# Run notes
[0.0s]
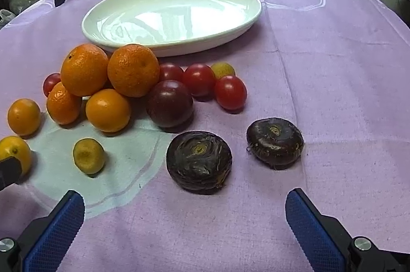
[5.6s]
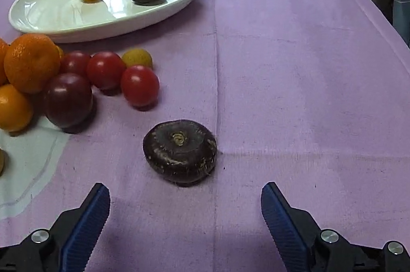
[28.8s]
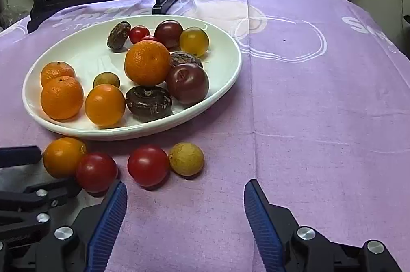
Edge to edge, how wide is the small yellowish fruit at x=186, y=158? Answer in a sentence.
A grasp on the small yellowish fruit at x=186, y=158 requires a jaw opening of about 2.6 cm.

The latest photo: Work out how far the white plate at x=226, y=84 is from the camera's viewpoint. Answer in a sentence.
Seen from the camera, the white plate at x=226, y=84 lies at a depth of 21.7 cm.

